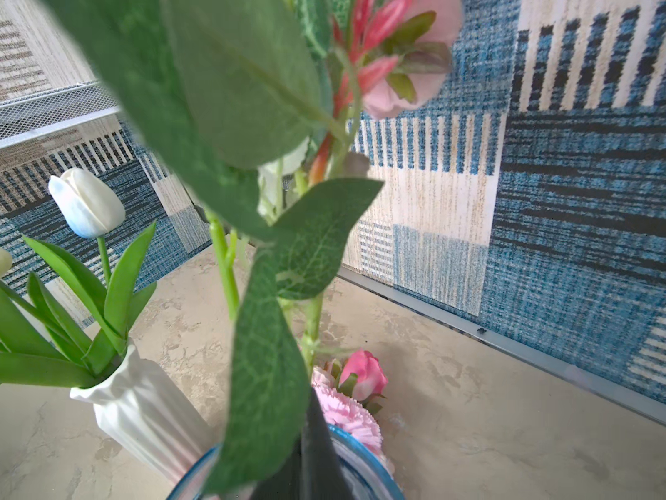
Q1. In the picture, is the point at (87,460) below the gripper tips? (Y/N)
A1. Y.

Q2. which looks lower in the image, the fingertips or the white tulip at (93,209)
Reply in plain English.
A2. The fingertips are lower in the image.

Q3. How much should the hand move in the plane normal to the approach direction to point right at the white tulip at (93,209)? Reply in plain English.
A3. To line the gripper up with the white tulip at (93,209) in its own frame, it should move 13.9 cm to the left and 2.6 cm up.

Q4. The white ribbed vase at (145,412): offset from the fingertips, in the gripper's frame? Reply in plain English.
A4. Using the gripper's own axes, the move from the fingertips to the white ribbed vase at (145,412) is 13.5 cm to the left, 13.8 cm down and 9.3 cm forward.

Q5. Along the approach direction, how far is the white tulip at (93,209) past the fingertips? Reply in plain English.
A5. Ignoring sideways offset, the white tulip at (93,209) is ahead of the fingertips along the gripper's axis by 11.3 cm.

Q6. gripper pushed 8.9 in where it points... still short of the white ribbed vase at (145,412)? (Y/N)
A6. N

